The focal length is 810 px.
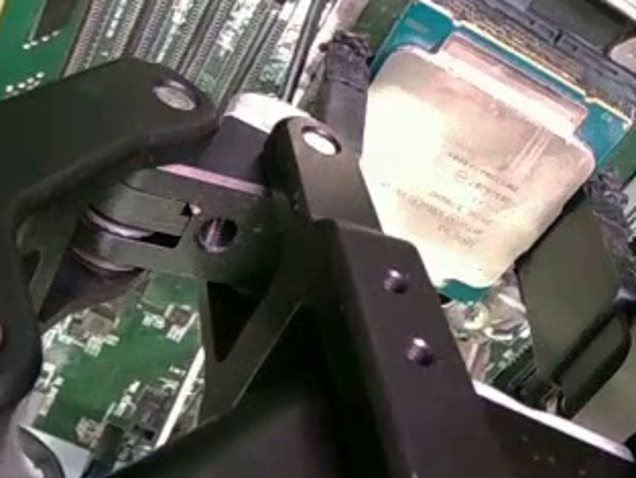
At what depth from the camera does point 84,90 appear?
3.86 inches

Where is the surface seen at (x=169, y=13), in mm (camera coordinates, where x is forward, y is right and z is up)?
(152, -27, 42)

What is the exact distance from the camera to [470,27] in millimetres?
136

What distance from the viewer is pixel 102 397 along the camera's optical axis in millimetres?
224

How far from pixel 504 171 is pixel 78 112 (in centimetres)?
7.9

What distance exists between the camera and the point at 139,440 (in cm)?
23.3

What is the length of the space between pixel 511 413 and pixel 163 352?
0.139 meters

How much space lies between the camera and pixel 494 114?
137mm

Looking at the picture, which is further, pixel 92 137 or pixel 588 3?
pixel 588 3

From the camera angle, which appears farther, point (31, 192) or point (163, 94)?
point (163, 94)

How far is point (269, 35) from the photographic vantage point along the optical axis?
0.153 m

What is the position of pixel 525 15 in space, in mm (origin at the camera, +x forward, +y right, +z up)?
(143, 38, 41)

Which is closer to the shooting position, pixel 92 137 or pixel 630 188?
pixel 92 137

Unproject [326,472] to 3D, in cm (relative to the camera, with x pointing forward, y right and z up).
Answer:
(6.9, 0.1, -2.0)

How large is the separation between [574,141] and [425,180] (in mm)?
27

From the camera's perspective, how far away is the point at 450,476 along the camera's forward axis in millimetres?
65

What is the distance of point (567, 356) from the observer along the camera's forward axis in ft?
0.432

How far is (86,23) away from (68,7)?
0.011 metres

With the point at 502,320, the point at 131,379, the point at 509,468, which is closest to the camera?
the point at 509,468

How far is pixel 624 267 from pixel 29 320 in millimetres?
96

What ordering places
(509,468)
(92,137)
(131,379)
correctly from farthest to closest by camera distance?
1. (131,379)
2. (92,137)
3. (509,468)

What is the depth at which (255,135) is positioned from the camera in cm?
11.6

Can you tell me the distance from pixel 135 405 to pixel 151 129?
0.143 m
